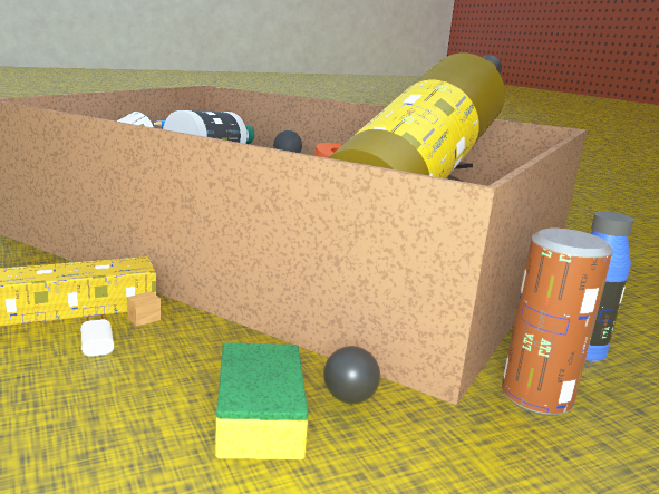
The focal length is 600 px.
**Question:** Between point (420, 336) and the ball at (288, 142), how far is it?
A. 41.3cm B. 79.9cm
**Answer:** A

**Question:** Given the sponge at (261, 403) and the block at (144, 308), return the one farther from the camera.
A. the sponge B. the block
**Answer:** B

**Question:** Calculate the distance from the sponge at (261, 403) to the box at (58, 290).
A. 11.7cm B. 25.6cm
**Answer:** B

**Question:** Which object, the ball at (288, 142) or the box at (58, 290), has more distance to the camera?
A. the box B. the ball
**Answer:** B

